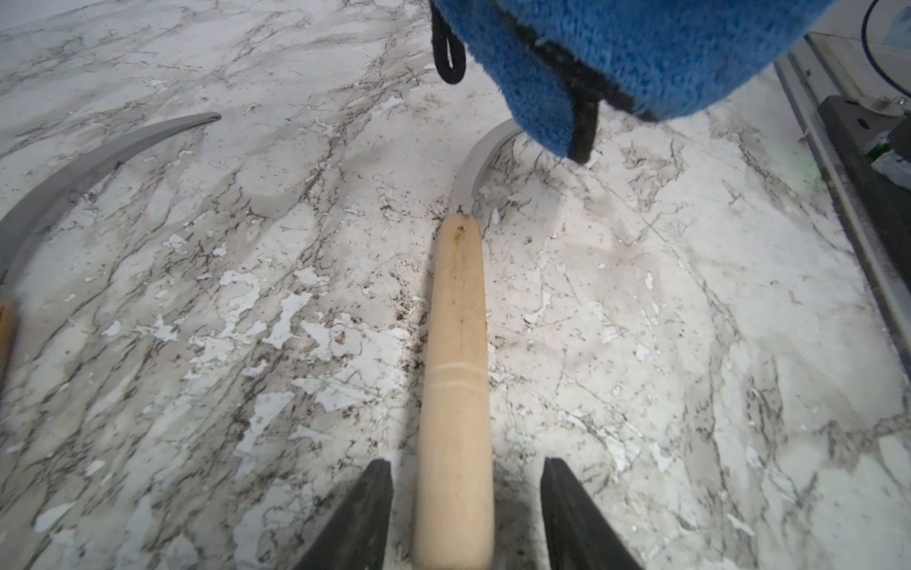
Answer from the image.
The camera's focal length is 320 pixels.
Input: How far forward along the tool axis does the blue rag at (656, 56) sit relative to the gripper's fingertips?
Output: 35 mm
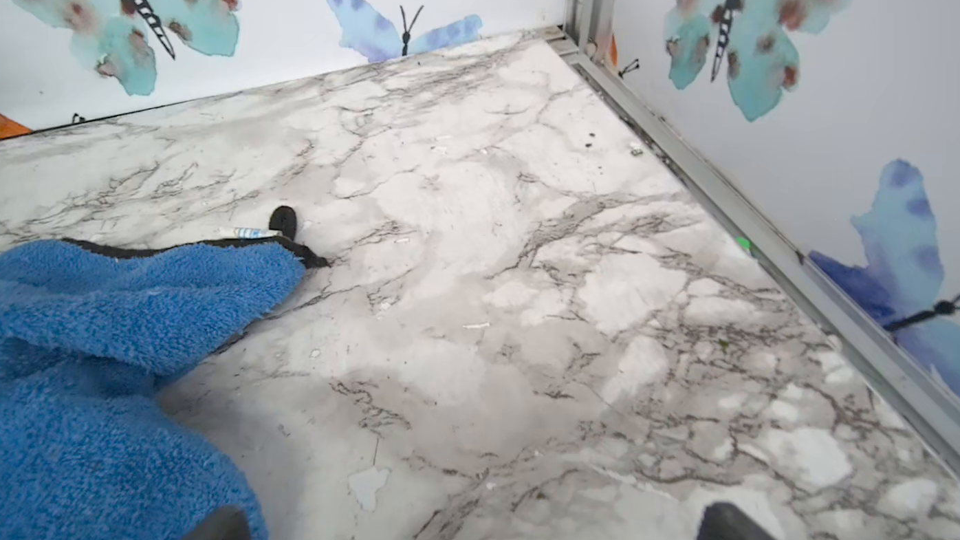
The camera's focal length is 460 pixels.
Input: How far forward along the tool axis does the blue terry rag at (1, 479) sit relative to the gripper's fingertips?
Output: 27 mm
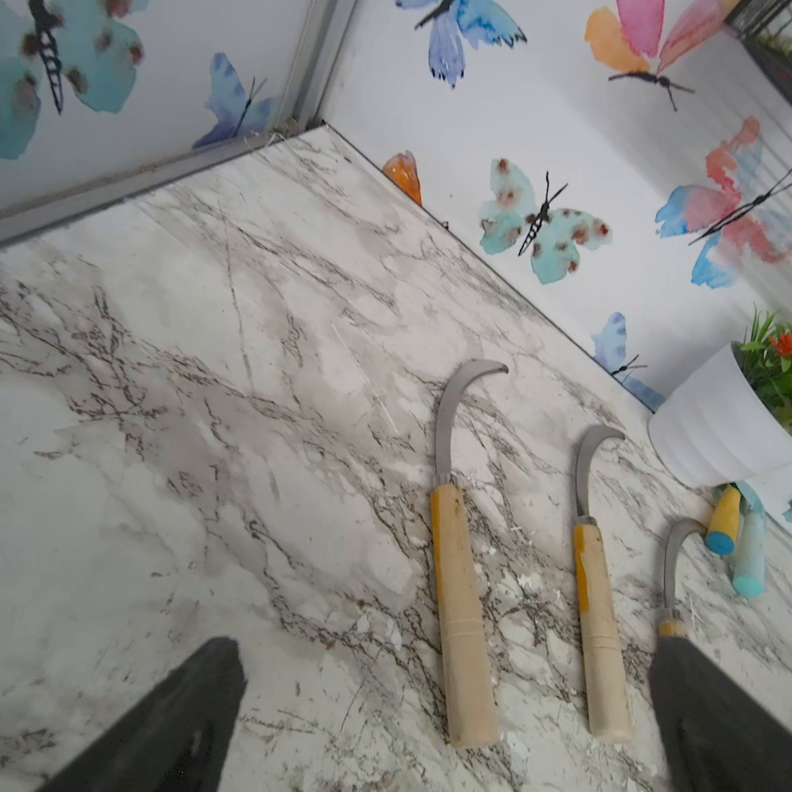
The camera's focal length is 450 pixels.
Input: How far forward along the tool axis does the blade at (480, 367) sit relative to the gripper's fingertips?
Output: 295 mm
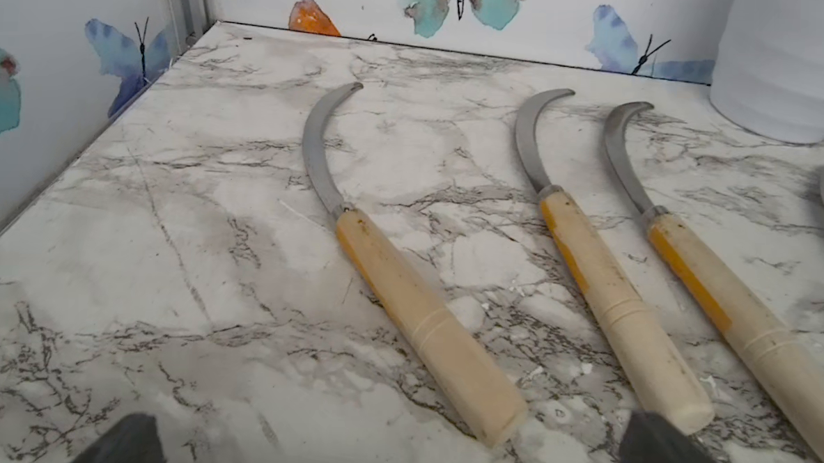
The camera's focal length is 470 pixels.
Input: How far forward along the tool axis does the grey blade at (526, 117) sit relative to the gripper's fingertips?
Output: 271 mm
